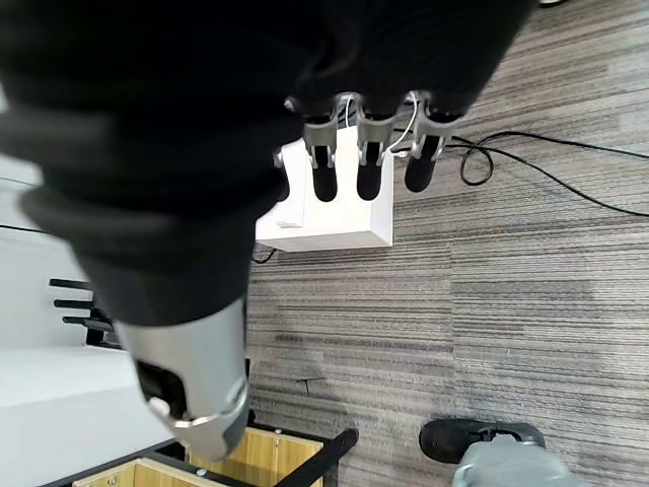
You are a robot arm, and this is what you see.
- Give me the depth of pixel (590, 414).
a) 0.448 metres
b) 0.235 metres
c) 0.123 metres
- a) 0.448 metres
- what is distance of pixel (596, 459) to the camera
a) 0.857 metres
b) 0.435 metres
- b) 0.435 metres
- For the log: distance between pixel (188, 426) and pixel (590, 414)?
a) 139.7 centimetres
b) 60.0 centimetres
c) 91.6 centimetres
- b) 60.0 centimetres
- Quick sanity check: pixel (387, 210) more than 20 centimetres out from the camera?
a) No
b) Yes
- b) Yes
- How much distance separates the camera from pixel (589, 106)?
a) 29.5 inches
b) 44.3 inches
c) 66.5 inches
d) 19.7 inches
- d) 19.7 inches
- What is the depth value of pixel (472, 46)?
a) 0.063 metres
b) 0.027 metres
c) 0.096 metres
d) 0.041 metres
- a) 0.063 metres
